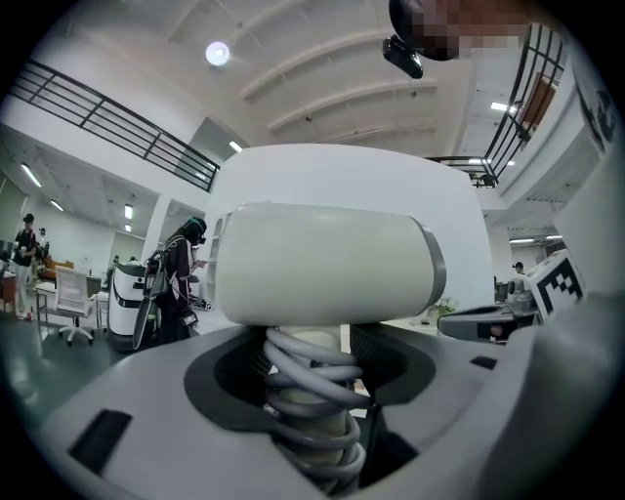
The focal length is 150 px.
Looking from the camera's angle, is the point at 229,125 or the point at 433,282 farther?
the point at 229,125

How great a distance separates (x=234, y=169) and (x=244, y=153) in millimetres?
380

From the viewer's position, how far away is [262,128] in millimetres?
3975

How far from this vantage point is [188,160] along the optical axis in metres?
2.322

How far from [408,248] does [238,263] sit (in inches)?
3.25

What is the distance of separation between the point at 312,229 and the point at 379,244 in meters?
0.033

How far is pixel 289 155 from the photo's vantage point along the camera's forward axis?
1790 millimetres

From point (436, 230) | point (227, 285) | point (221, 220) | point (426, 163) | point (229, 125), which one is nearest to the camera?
point (227, 285)

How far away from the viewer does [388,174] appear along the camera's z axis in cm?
116.4

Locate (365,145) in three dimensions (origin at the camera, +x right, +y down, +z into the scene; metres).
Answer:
(1.991, -3.912, 4.614)

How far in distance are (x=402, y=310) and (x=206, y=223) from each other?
126.07 inches

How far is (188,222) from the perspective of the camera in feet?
3.851

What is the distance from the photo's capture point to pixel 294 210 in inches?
2.91

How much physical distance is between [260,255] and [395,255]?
6.4 cm

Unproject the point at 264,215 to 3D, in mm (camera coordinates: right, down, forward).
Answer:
(-24, -17, 70)

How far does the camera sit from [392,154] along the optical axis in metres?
1.200

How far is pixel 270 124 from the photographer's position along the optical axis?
404.0 centimetres

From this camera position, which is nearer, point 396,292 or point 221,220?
point 396,292

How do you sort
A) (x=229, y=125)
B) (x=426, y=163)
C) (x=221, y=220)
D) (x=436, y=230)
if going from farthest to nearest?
(x=229, y=125) > (x=221, y=220) > (x=426, y=163) > (x=436, y=230)

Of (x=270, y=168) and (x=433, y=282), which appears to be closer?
(x=433, y=282)

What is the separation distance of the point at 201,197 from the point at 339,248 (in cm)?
352.0

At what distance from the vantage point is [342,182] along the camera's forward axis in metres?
1.338

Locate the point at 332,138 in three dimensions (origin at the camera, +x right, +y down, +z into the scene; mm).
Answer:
(733, -4005, 4494)
